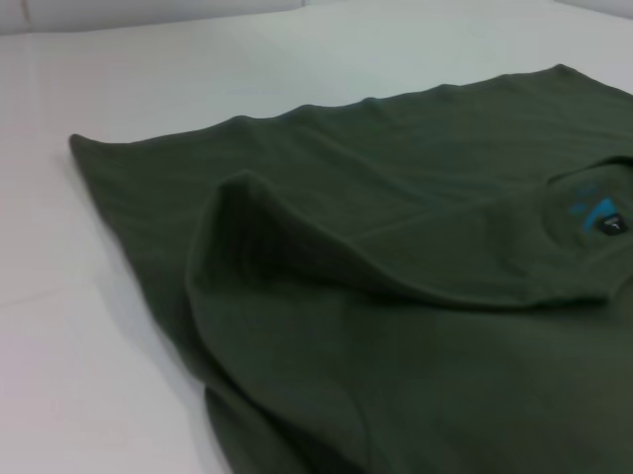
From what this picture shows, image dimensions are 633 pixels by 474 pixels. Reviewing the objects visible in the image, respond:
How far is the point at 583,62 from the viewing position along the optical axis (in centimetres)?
69.3

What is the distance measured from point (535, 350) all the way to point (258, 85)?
0.425m

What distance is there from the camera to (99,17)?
2.650ft

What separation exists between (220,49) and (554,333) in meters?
0.563

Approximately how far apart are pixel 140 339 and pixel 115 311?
0.090 feet

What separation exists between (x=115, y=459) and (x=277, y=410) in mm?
63

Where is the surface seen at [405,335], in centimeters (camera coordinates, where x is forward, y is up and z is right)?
(28.4, -4.5, 4.5)

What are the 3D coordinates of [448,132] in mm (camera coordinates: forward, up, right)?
(502, 90, 115)

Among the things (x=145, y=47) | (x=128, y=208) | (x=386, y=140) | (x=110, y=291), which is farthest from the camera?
(x=145, y=47)

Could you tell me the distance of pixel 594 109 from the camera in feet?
1.816

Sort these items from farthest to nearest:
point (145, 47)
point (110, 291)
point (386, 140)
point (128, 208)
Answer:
point (145, 47) → point (386, 140) → point (128, 208) → point (110, 291)

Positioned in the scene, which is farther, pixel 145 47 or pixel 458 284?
pixel 145 47

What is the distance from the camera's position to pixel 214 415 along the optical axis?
246 millimetres

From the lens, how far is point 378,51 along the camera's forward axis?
724 millimetres

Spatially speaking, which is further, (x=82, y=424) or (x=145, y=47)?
(x=145, y=47)

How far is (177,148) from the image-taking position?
0.473 m

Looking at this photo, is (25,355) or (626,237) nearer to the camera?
(25,355)

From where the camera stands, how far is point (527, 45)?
75.1 cm

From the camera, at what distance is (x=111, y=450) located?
232 mm

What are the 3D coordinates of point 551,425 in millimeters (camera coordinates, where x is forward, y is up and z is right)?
(240, -73, 95)

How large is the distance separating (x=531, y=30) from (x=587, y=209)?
0.523 meters

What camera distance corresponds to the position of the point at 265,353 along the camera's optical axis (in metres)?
0.271

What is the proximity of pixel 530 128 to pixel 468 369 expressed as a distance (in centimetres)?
31.2
